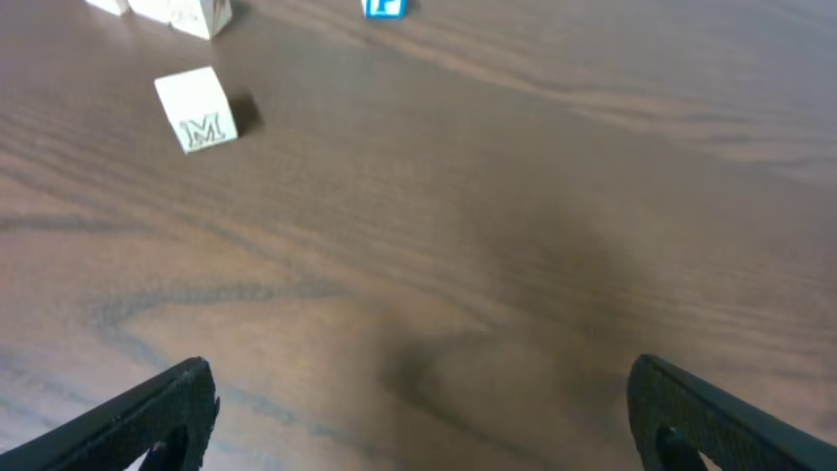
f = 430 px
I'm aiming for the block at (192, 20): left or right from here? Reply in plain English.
I'd say left.

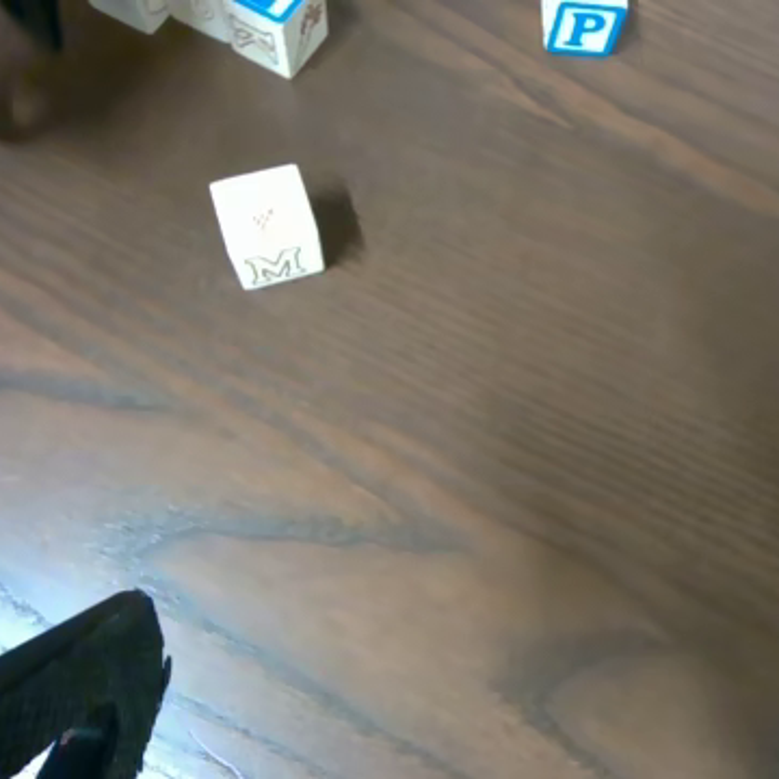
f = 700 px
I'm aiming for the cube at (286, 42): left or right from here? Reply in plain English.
I'd say left.

